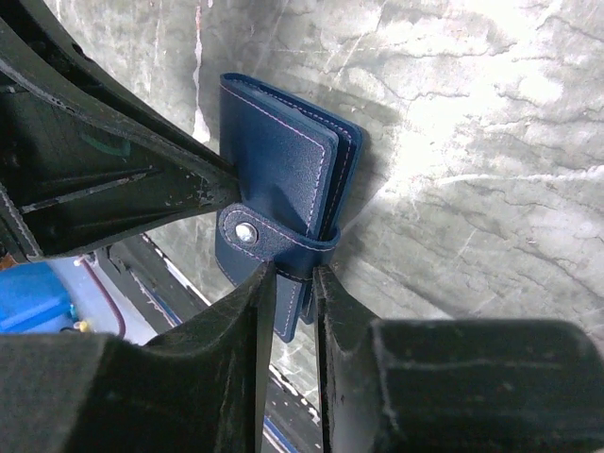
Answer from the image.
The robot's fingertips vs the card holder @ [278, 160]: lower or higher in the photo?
The robot's fingertips are lower in the photo.

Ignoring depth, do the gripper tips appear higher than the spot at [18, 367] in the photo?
Yes.

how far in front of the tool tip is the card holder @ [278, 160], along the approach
That'd be 2.8 cm.

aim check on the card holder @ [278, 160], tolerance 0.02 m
No.

